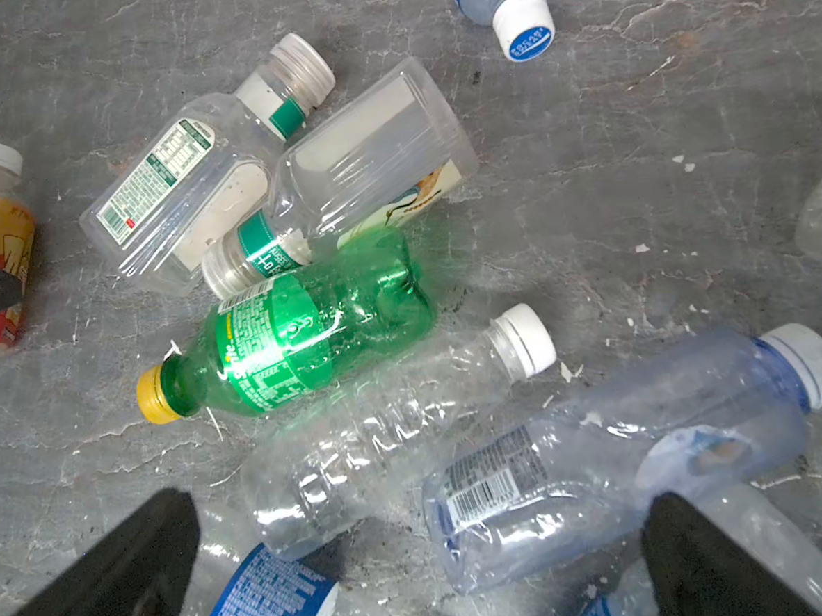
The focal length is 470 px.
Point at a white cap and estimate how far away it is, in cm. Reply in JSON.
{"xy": [808, 353], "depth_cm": 19.2}
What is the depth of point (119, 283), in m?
0.321
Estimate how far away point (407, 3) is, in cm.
32.9
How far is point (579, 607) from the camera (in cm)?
22.2
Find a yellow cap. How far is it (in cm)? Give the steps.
Location: (159, 414)
Endpoints: (145, 373), (164, 423)
Size in pixels = sqrt((164 - 145)^2 + (423 - 373)^2) = 53 px
Real size ≈ 2.7 cm
Distance from the camera = focal length * real size / size in pixels = 470 * 2.7 / 53 = 23.9 cm
